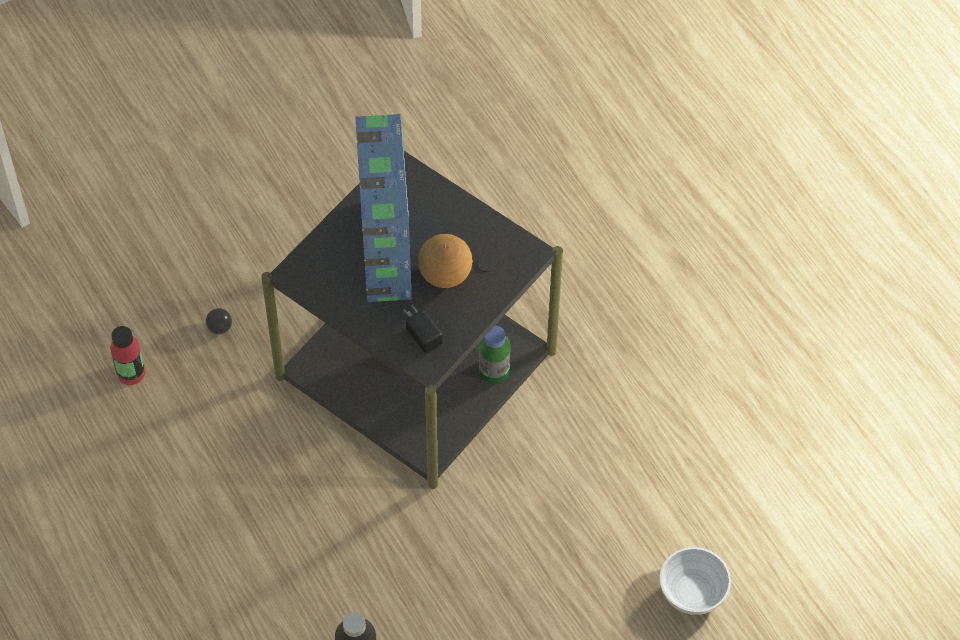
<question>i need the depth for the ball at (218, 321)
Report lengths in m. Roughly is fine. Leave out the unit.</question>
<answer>3.5</answer>
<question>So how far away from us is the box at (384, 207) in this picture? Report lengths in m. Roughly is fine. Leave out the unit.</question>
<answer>3.0</answer>
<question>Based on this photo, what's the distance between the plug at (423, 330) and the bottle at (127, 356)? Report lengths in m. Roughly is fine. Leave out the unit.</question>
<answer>0.5</answer>
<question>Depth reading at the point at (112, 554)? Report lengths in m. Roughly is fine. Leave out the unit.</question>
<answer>3.3</answer>
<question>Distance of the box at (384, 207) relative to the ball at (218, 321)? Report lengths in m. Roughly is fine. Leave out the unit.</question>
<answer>0.5</answer>
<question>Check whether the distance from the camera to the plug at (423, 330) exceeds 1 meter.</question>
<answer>Yep</answer>
